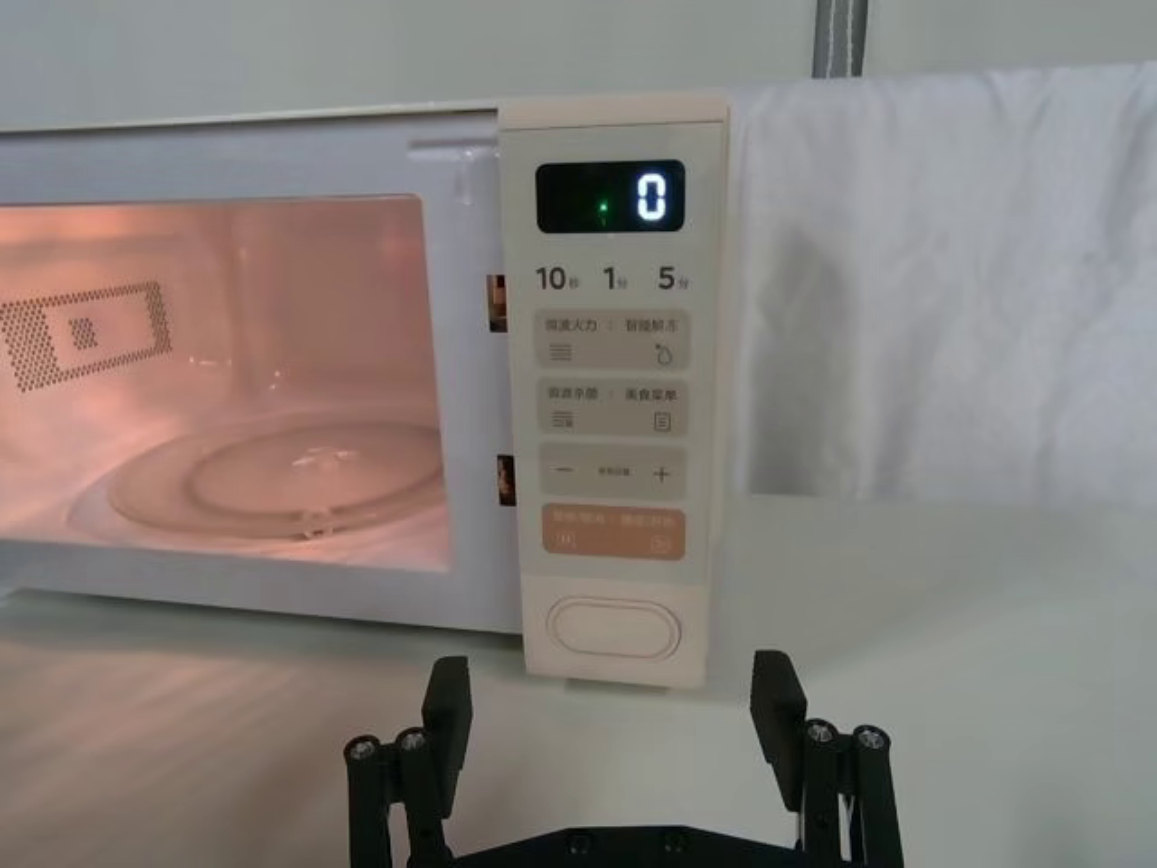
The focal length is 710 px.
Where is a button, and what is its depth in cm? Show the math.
Position in the image: (588, 624)
Opposite edges: (548, 623), (679, 632)
Span in pixels = √((679 - 548)² + (632 - 623)²) = 131 px
Real span ≈ 5.7 cm
Depth = focal length · real span / span in pixels = 710 · 5.7 / 131 = 30.9 cm
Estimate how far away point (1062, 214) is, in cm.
53.6
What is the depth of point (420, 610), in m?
0.325
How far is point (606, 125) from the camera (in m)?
0.246
